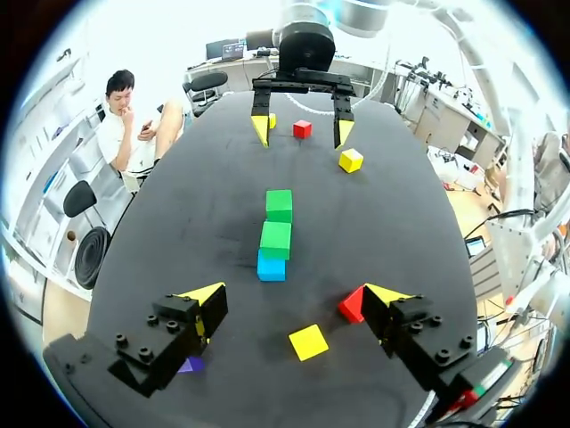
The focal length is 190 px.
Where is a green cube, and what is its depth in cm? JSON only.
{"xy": [276, 234], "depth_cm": 19.4}
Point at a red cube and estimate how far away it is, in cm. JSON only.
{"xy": [351, 307], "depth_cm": 17.8}
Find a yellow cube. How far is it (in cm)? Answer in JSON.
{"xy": [307, 341], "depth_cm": 15.8}
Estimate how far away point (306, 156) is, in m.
0.36
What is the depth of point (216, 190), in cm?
30.7
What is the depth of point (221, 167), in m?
0.34
